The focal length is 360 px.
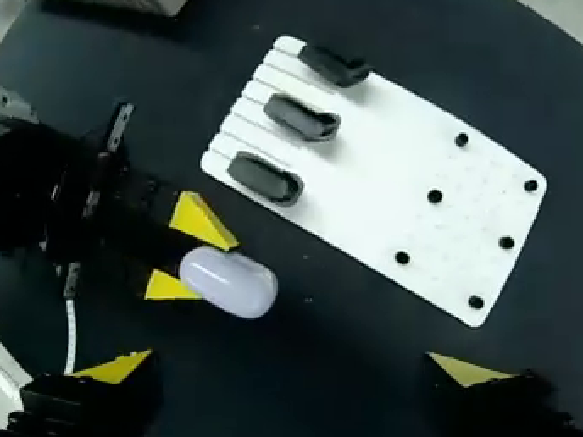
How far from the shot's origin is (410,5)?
0.320 m

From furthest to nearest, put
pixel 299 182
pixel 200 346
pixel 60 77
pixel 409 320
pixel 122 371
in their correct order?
pixel 60 77
pixel 200 346
pixel 409 320
pixel 299 182
pixel 122 371

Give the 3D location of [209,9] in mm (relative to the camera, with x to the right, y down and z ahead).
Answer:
(-93, -240, 351)

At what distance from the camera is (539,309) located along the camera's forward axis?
280 mm

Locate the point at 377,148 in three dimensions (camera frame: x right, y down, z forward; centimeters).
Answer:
(7.6, -6.2, 30.6)

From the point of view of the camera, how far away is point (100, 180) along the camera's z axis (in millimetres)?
187

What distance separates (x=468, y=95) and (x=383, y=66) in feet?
0.290

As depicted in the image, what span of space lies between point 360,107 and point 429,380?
26.6 cm

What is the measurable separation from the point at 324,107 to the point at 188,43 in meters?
0.174

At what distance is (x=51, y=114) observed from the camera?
37.2 centimetres

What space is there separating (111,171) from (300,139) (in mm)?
175

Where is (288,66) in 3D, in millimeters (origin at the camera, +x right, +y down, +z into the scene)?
(-2, -146, 323)

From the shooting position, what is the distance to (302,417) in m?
0.305

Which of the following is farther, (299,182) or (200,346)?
(200,346)

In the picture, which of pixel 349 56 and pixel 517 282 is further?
pixel 349 56

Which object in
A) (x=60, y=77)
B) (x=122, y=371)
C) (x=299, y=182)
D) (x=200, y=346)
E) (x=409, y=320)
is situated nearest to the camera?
(x=122, y=371)

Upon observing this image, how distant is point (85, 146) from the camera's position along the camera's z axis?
0.612 ft

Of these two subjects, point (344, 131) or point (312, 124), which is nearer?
point (312, 124)

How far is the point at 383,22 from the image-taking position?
0.322m

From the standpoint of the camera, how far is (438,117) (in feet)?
0.982

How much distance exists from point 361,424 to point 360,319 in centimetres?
10.7

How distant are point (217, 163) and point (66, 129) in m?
0.216

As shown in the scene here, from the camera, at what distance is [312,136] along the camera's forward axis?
0.941 feet
